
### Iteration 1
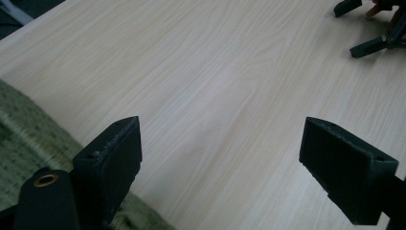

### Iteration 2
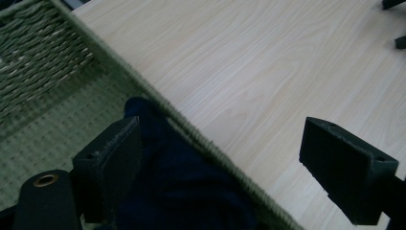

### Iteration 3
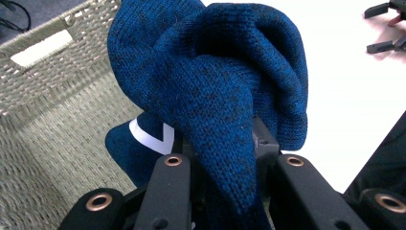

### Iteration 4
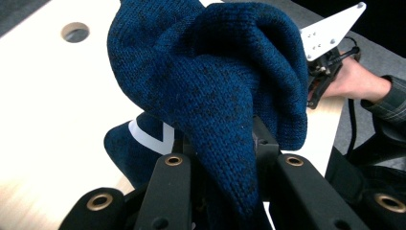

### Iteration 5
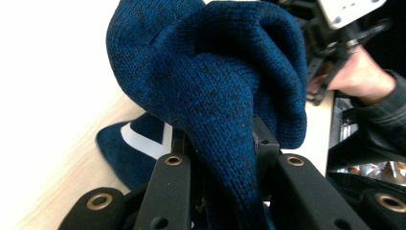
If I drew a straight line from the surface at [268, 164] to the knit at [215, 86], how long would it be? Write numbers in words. thirty-six millimetres
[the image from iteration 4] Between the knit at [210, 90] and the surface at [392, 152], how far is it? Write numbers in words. six hundred one millimetres
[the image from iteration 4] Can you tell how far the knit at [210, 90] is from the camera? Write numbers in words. seventy-nine millimetres
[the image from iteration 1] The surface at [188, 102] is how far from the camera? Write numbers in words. two hundred ninety millimetres
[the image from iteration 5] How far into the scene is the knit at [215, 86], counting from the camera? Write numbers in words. seventy-eight millimetres
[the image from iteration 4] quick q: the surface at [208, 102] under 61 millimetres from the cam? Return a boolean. false
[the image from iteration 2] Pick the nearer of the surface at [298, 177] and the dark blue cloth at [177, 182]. the dark blue cloth at [177, 182]
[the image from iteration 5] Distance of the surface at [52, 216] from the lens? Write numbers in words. one hundred fifty millimetres
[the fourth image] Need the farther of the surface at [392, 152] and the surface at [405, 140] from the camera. the surface at [392, 152]
